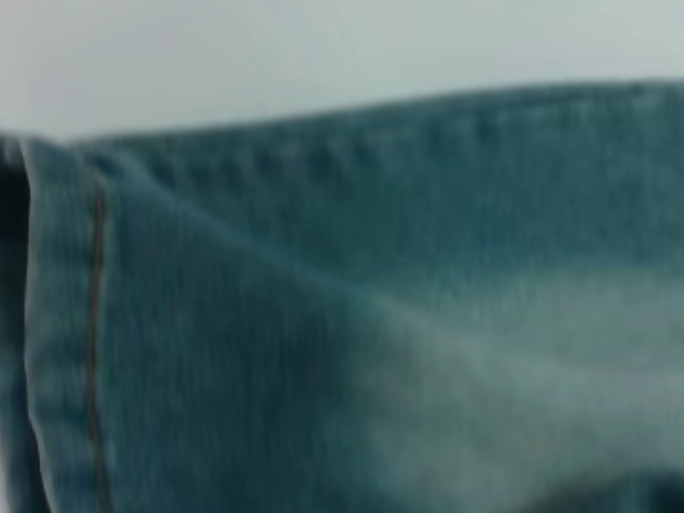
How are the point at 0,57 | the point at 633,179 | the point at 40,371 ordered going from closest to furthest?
1. the point at 40,371
2. the point at 0,57
3. the point at 633,179

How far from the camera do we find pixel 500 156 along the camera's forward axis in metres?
0.342

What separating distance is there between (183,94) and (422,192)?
0.240 ft

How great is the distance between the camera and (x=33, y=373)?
0.245m

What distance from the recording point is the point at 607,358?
0.327 metres

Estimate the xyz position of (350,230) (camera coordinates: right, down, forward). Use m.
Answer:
(0.002, -0.007, 0.306)

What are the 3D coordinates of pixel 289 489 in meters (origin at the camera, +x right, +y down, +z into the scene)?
(-0.012, 0.054, 0.265)

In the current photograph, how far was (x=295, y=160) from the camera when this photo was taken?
1.005ft

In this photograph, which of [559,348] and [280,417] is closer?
[280,417]

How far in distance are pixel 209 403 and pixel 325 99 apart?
125 mm

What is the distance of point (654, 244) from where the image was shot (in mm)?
356

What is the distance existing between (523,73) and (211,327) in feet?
0.604

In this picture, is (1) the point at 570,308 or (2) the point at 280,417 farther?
(1) the point at 570,308

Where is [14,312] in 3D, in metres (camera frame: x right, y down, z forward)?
(-0.073, 0.012, 0.255)

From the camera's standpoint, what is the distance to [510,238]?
331 millimetres

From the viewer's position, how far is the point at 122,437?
0.818 ft

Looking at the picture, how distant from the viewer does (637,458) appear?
31.6cm

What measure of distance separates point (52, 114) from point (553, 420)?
0.509 ft

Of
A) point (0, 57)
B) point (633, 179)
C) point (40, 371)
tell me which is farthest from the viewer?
point (633, 179)

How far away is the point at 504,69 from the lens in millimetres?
400

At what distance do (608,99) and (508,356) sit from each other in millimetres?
104

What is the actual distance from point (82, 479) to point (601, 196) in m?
0.186

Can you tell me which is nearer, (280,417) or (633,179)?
(280,417)
